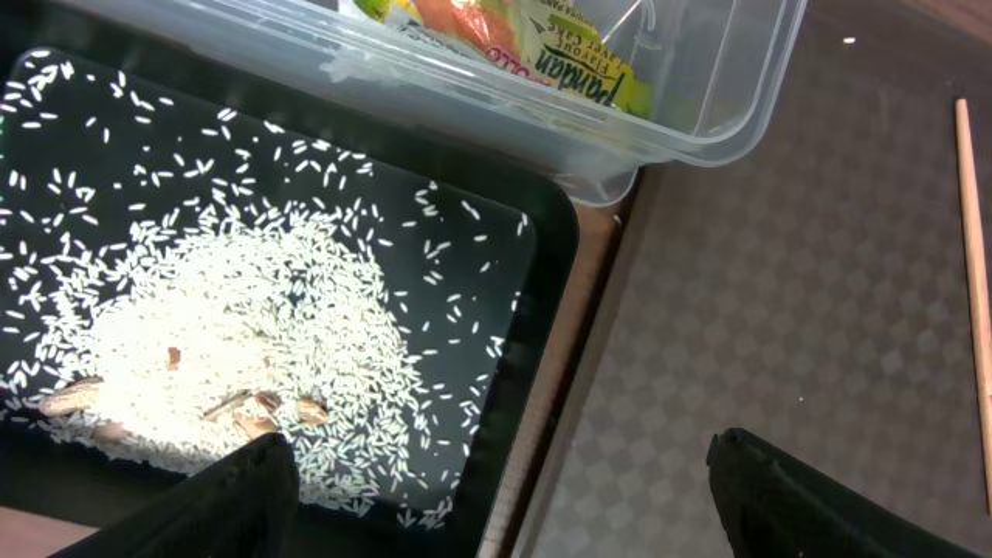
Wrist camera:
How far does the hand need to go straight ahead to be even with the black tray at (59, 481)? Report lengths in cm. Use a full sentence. Looking down the gripper's axis, the fingertips are behind the black tray at (59, 481) by 8.5 centimeters.
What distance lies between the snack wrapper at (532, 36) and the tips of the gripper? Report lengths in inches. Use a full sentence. The snack wrapper at (532, 36) lies roughly 7.5 inches from the fingertips.
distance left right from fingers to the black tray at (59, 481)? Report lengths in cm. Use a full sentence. The lateral shift required before the jaws line up with the black tray at (59, 481) is 19.1 centimeters to the left.
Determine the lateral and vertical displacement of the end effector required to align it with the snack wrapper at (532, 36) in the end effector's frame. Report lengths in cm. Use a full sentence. It's 1.5 centimeters to the right and 7.1 centimeters up in the gripper's frame.
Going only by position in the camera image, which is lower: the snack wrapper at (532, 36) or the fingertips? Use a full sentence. The fingertips are lower in the camera image.
